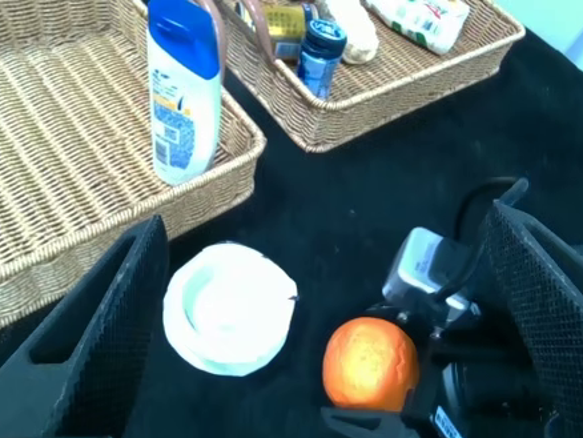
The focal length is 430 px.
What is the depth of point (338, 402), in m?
0.31
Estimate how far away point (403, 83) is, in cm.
48.8
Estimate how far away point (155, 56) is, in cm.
30.3
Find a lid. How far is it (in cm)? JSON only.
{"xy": [183, 32], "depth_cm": 29.1}
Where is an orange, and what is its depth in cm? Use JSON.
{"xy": [372, 354], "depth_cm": 29.9}
